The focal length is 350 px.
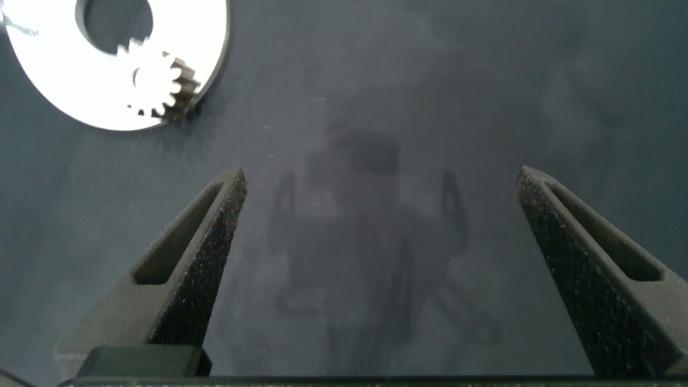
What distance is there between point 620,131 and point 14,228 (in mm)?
420

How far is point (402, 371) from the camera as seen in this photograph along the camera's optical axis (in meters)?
0.250

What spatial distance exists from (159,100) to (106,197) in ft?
0.299

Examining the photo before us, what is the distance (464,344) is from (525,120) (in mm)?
159

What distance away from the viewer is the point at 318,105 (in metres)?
0.229

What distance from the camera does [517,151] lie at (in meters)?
0.228

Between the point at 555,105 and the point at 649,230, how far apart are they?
0.106 m

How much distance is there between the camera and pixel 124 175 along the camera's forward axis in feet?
0.787

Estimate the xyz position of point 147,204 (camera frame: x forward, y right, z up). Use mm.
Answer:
(242, -140, -7)

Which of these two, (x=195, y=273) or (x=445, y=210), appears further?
(x=445, y=210)

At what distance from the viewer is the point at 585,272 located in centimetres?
8.7

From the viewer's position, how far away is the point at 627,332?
2.88 inches

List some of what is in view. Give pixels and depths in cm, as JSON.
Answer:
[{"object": "gear", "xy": [156, 80], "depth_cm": 20.0}, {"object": "disc", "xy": [65, 91], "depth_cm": 22.5}]

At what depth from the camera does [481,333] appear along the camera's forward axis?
244 millimetres

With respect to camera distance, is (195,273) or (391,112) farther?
(391,112)

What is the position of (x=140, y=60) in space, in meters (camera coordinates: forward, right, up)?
(0.202, -0.122, 0.078)

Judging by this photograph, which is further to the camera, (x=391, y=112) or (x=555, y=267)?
(x=391, y=112)

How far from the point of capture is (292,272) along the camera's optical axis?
244 mm
